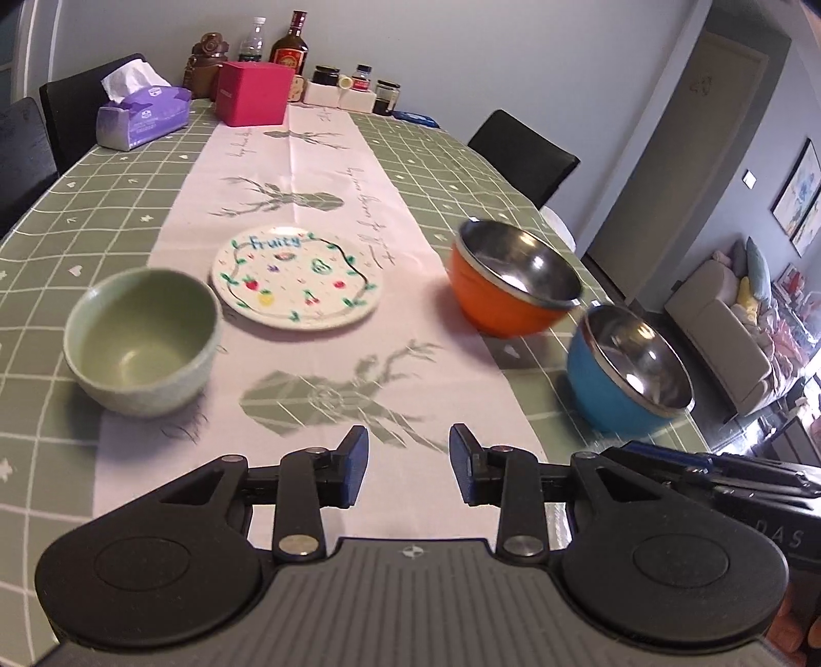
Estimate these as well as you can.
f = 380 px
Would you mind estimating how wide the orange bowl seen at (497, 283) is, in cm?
11.4 centimetres
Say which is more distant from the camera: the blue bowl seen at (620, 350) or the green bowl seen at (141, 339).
The blue bowl
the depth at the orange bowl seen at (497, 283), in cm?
28.9 centimetres
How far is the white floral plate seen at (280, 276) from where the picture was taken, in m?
0.310 metres
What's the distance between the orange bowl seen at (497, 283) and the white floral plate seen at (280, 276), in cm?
17.9 centimetres
